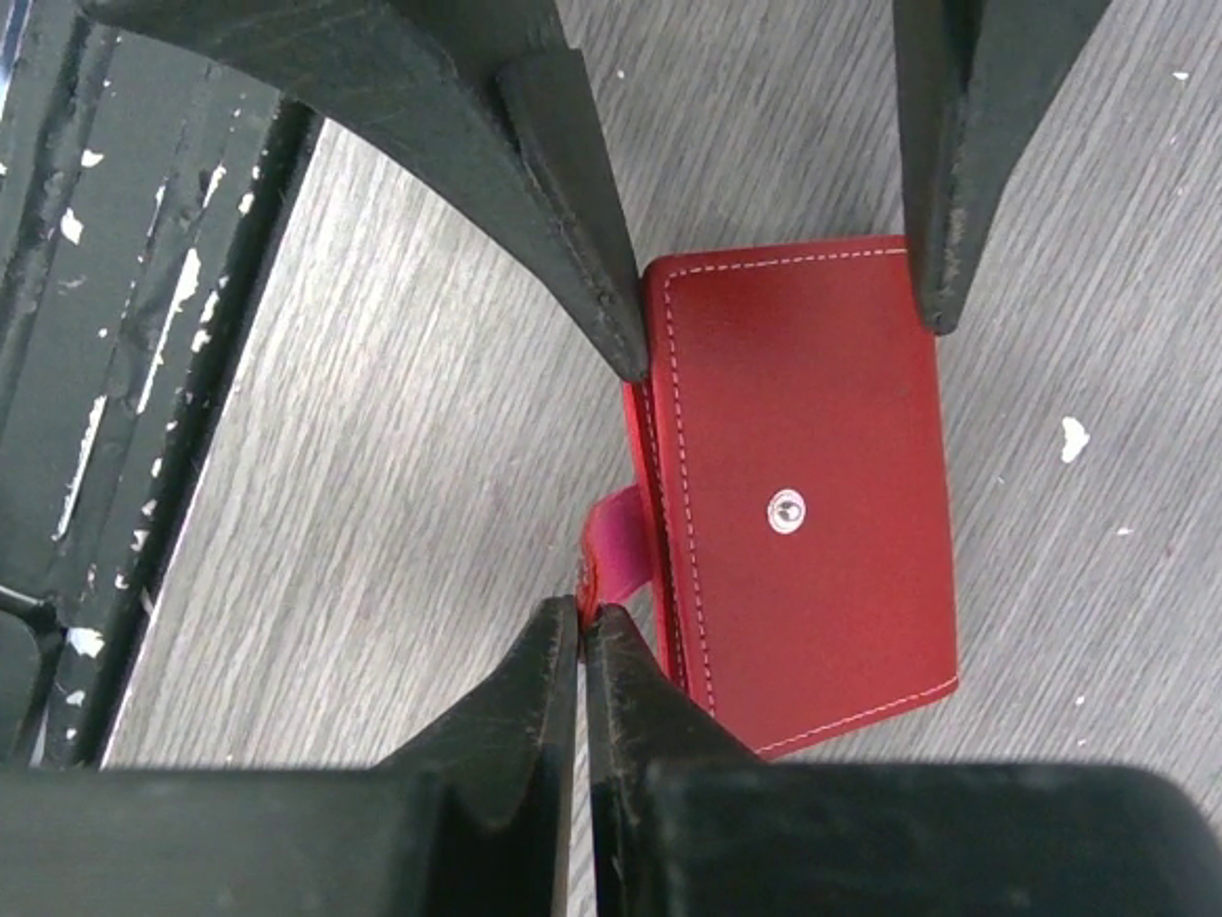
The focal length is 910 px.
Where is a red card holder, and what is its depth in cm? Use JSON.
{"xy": [781, 417], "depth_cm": 18.2}
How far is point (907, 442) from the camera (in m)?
0.193
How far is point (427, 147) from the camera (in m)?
0.112
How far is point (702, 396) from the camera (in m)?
0.176
